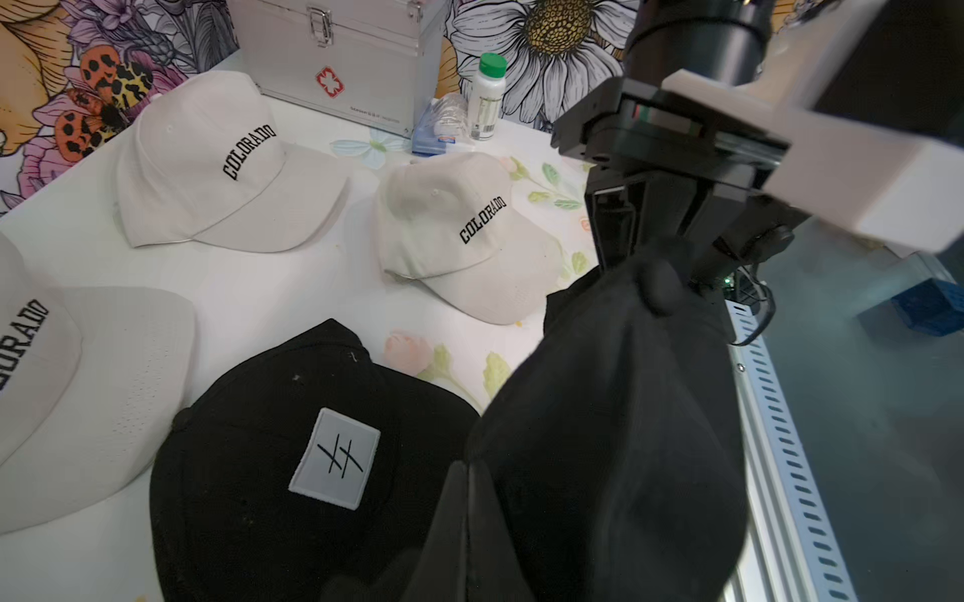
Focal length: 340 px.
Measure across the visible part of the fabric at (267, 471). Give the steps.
Actual size ≈ 17.4 cm
Edge pixels: (178, 415), (399, 553)
Size in the image = √((399 − 178)² + (553 − 415)²) = 261 px
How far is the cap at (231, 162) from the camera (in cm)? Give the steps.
Actual size ≈ 19.7 cm
Edge pixels: (228, 247), (235, 71)
Size in the image = √((235 − 228)² + (247 − 71)²) = 176 px
Distance from the camera = focal length × actual size / size in the image = 340 × 19.7 / 176 = 38.1 cm
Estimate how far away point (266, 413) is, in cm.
22.4
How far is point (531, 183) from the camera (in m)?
0.518
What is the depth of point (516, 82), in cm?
62.7
